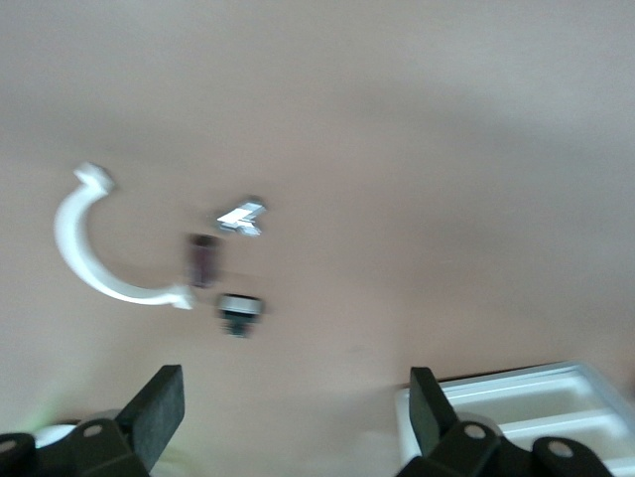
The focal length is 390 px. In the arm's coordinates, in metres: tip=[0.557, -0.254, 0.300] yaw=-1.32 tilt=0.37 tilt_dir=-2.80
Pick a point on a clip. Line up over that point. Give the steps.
Clip: pixel (85, 252)
Where the gripper would land: (300, 179)
Error right in the picture ≈ -0.268 m
Error up in the picture ≈ -0.084 m
Picture right, in the arm's axes = (cos(yaw), sin(yaw)) = (cos(-1.32), sin(-1.32)) = (0.248, -0.969)
Picture up, in the arm's axes = (-sin(yaw), cos(yaw)) = (0.969, 0.248)
Move = error right × picture right + error up × picture up = -0.268 × (0.248, -0.969) + (-0.084) × (0.969, 0.248) = (-0.148, 0.239) m
Target = tip + move = (0.557, -0.254) + (-0.148, 0.239) = (0.409, -0.015) m
Distance to move = √((-0.148)² + 0.239²) = 0.281 m
Lined up to begin with (within 0.02 m)? 0.281 ≥ 0.02, so no
